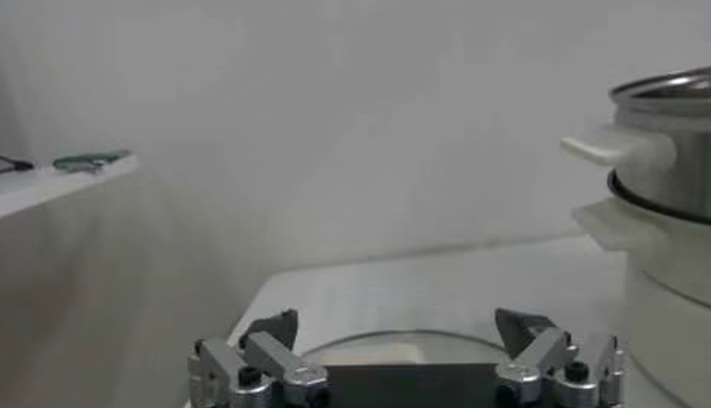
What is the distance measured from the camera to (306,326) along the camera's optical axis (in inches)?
22.13

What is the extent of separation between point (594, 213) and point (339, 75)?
1.327ft

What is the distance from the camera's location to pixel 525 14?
0.619 metres

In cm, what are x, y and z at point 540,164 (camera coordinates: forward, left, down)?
(66.6, -25.2, -5.4)

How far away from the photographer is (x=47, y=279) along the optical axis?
807 mm

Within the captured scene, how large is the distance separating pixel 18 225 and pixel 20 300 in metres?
0.133

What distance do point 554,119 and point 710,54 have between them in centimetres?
20.1

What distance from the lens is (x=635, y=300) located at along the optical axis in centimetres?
36.5

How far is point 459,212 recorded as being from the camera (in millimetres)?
698

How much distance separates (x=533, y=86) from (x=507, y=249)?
22.0 cm

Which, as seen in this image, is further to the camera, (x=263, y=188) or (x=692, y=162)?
(x=263, y=188)

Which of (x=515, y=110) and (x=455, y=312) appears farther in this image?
(x=515, y=110)

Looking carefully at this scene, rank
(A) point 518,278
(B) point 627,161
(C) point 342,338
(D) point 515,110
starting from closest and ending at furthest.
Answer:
1. (B) point 627,161
2. (C) point 342,338
3. (A) point 518,278
4. (D) point 515,110

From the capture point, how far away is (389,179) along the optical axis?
2.288ft

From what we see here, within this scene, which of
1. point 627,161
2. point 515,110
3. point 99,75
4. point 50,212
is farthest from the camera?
point 50,212

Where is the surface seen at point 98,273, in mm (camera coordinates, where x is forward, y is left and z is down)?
(794, 409, 111)

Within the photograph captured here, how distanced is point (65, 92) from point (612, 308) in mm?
762

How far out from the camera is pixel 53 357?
2.778 feet

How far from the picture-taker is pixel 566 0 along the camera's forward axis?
60.9 cm

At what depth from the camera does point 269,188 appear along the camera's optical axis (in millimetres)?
721

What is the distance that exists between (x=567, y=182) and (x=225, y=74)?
49.2cm

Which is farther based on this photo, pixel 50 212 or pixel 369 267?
pixel 50 212

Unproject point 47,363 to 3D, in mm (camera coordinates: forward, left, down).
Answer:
(851, 527, 273)
